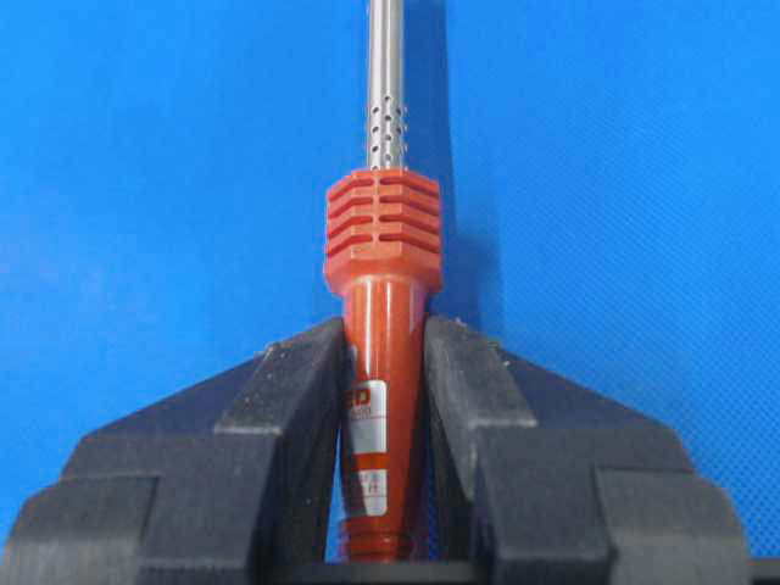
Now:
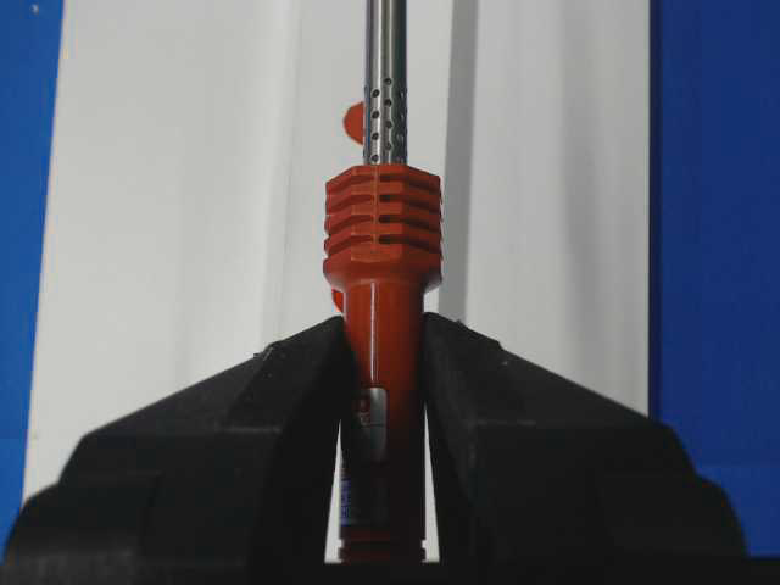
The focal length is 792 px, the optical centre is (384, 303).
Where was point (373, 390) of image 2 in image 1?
moved
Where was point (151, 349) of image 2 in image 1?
out of view
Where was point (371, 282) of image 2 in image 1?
moved
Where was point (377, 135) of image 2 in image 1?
moved
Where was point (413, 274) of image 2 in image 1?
moved
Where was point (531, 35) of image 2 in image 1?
out of view
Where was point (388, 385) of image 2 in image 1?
moved
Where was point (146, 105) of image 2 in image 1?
out of view
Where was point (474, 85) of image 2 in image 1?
out of view
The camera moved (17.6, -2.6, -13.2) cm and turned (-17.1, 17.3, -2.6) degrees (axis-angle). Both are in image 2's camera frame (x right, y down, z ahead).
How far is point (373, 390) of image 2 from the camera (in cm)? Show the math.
In image 1: it moved, so can't triangulate
Estimated depth ≈ 14.3 cm
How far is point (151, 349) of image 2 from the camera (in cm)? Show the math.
In image 1: out of view, so can't triangulate
Estimated depth ≈ 28.4 cm
